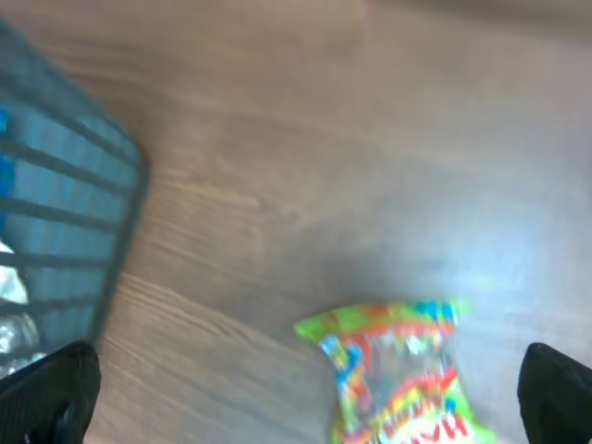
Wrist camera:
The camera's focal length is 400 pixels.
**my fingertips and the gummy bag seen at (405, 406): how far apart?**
0.277 metres

